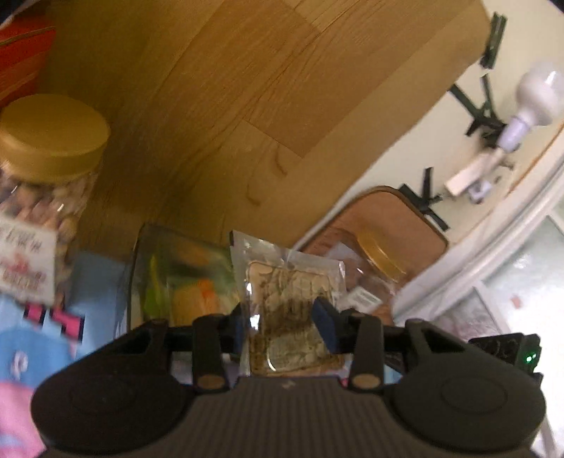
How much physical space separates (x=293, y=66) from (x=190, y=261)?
203 millimetres

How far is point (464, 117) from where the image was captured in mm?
295

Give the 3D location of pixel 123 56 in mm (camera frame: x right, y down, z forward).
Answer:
(-145, -163, 152)

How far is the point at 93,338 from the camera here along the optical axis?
0.171m

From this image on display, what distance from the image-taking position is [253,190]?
0.308m

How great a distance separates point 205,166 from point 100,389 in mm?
254

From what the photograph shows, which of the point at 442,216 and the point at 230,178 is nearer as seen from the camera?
the point at 230,178

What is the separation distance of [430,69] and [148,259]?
355 mm

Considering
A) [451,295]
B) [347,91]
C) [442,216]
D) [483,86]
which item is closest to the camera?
[347,91]

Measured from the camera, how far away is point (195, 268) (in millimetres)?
216

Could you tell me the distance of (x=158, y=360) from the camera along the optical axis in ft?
0.212

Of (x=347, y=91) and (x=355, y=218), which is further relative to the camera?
(x=355, y=218)

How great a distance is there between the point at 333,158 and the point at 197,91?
0.173 m

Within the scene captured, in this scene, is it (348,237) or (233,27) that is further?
(348,237)

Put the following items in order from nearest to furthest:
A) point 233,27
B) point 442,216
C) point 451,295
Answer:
point 233,27, point 442,216, point 451,295

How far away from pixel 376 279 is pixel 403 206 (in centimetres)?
13.3

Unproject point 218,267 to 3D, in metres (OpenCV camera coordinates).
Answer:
(-0.065, 0.024, 0.239)

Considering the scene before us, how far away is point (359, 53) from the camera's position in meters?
0.205

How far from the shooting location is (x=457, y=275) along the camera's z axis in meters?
0.544

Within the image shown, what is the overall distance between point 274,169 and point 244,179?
36mm

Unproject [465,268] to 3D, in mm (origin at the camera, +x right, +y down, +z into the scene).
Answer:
(430, 63, 532)

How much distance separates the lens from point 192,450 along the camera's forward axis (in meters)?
0.037

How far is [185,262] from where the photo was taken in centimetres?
21.3
